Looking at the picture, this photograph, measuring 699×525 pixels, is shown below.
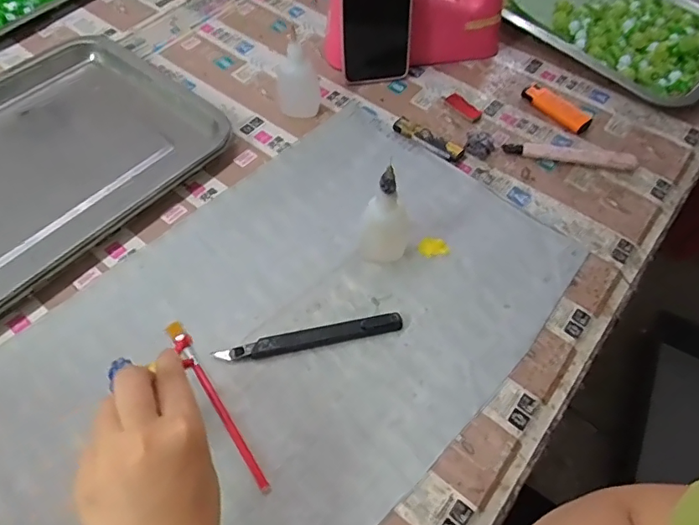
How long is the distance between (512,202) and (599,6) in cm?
35.2

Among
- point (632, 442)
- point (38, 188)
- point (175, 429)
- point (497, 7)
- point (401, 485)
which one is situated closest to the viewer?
point (175, 429)

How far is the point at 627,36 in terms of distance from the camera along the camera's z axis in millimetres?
609

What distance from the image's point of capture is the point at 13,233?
0.480 meters

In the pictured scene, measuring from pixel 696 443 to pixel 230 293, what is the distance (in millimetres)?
1182

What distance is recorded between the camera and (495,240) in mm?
480

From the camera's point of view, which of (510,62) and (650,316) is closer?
(510,62)

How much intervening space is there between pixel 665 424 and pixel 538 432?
99.6 cm

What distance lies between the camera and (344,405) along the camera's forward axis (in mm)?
387

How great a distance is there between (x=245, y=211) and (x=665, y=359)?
1078mm

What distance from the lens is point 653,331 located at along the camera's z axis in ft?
3.768

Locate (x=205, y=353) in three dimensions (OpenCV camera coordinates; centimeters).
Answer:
(-11.5, 7.3, 40.6)

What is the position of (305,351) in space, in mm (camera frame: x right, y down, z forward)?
(-35, 72, 408)

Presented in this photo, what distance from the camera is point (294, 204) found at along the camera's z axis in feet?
1.654

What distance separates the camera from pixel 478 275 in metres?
0.460

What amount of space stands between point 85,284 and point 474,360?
1.103 feet

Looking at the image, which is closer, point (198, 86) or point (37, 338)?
point (37, 338)

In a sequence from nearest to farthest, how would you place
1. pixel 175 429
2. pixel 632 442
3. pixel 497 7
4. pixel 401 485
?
pixel 175 429
pixel 401 485
pixel 497 7
pixel 632 442

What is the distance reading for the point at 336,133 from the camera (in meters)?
0.556

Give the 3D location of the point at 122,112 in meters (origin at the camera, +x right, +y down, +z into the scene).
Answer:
(-0.245, -0.161, 0.550)

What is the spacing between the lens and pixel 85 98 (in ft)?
1.837

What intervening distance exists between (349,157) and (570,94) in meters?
0.271

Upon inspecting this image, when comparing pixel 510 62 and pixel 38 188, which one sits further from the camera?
pixel 510 62
